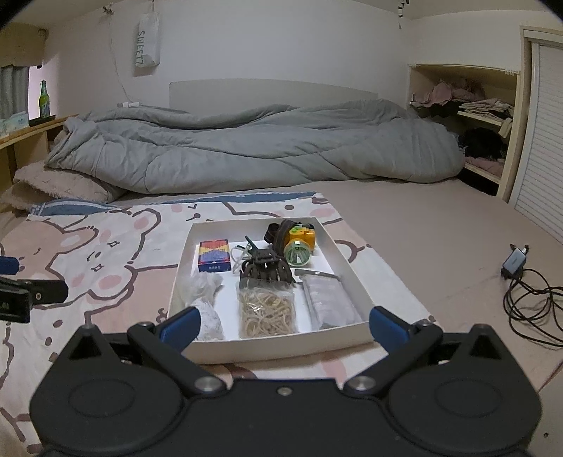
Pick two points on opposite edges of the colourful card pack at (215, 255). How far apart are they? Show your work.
True size ≈ 5.9 cm
Edges: (198, 258), (229, 254)
Apparent size = √((229 − 198)² + (258 − 254)²) = 31 px
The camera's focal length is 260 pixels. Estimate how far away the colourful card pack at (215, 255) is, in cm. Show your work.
Depth = focal length × true size / apparent size = 260 × 5.9 / 31 = 49.5 cm
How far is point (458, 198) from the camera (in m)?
0.876
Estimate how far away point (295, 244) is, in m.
0.470
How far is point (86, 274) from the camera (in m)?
0.421
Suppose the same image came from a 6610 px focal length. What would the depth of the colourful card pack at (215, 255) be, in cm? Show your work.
Depth = focal length × true size / apparent size = 6610 × 5.9 / 31 = 1258.0 cm
